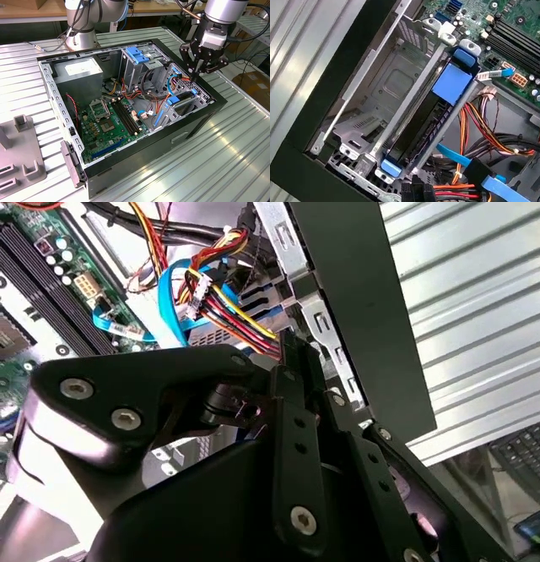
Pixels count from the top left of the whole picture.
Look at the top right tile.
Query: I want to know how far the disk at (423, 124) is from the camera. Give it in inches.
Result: 8
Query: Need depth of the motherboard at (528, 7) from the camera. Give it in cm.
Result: 31
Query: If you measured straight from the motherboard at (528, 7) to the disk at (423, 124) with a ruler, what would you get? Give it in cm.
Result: 24
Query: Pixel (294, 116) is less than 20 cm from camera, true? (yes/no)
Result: no
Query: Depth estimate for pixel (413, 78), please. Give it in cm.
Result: 34
